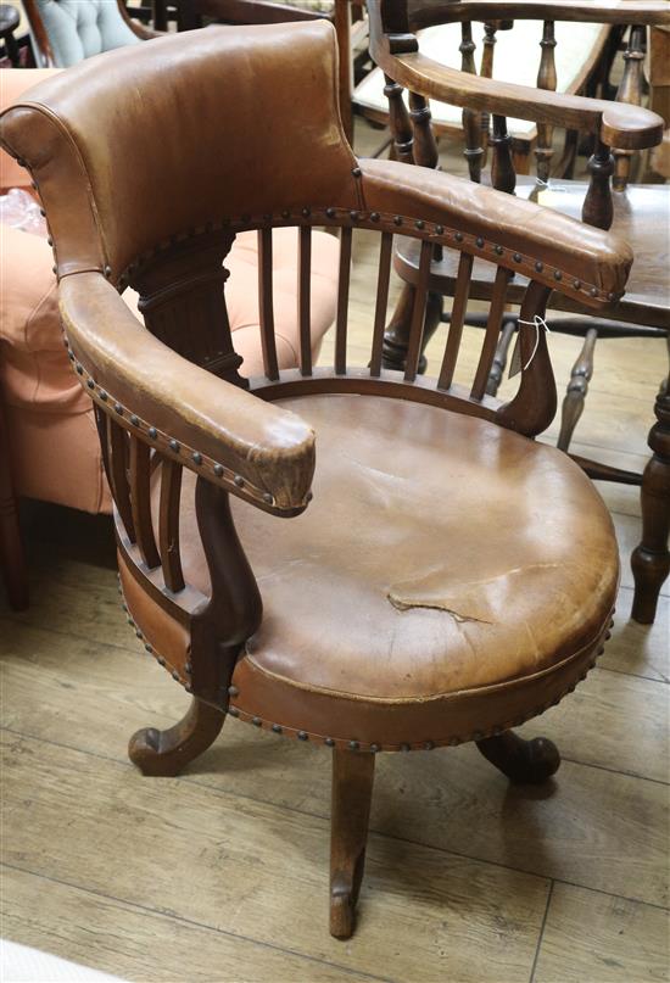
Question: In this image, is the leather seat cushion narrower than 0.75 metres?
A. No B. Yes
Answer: B

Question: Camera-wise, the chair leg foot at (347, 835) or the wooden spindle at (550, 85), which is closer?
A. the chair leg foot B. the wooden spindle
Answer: A

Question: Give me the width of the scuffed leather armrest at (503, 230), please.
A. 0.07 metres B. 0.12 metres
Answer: A

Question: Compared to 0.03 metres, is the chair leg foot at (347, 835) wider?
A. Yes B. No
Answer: A

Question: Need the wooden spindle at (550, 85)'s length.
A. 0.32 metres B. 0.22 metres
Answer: B

